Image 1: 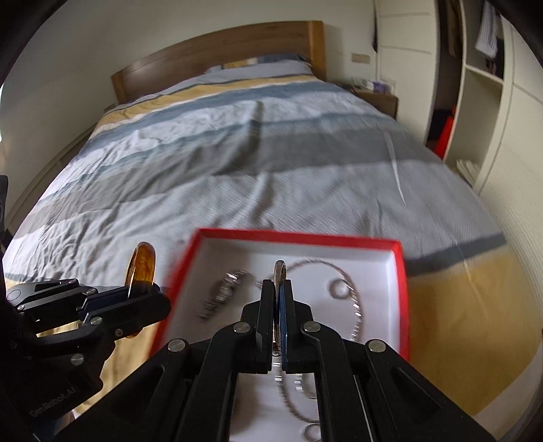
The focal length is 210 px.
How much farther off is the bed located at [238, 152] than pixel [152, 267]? 0.244 m
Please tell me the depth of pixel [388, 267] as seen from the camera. 0.186 m
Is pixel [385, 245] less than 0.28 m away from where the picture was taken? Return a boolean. true
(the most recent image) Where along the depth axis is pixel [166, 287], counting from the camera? 0.203 m
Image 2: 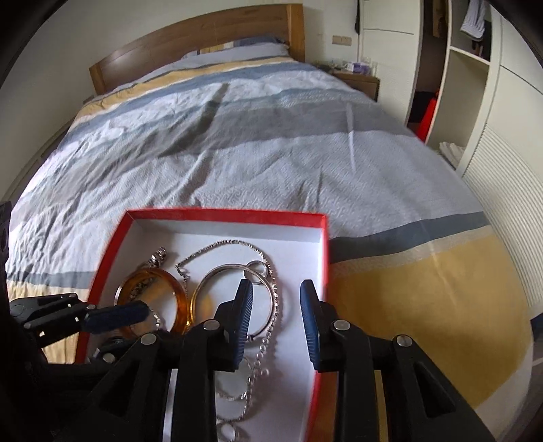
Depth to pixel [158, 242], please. 0.193 m
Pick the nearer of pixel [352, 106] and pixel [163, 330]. pixel [163, 330]
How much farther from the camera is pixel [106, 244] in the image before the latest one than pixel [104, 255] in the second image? 0.112 m
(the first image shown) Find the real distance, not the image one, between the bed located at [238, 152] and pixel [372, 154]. 0.241 m
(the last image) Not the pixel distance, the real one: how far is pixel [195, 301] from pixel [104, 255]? 0.107 m
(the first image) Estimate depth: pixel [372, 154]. 0.324 m
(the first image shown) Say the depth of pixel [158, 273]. 0.216 m
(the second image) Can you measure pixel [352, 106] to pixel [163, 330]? 0.462 m
